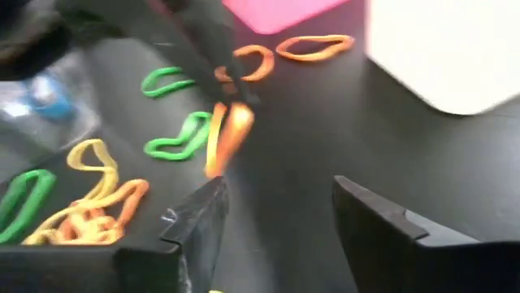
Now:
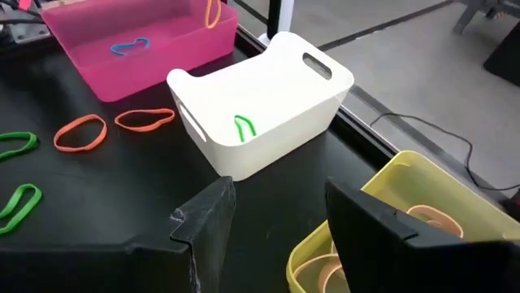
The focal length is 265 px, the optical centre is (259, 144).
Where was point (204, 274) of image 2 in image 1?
on the gripper
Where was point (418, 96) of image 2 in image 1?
out of view
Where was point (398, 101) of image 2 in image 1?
out of view
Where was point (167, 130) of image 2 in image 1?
[344, 57]
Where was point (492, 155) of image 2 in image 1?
out of view
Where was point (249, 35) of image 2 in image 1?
out of view
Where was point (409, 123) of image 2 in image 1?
out of view
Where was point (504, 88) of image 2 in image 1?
out of view
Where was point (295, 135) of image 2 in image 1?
out of view
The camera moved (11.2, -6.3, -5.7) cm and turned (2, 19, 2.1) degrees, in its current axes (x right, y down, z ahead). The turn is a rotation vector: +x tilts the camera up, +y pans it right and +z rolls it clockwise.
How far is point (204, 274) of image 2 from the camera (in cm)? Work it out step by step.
Same point in image 1: it moves with the camera, so can't triangulate
Depth ≈ 6.6 cm
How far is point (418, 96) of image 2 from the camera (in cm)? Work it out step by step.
Same point in image 1: out of view, so can't triangulate
Depth ≈ 173.0 cm
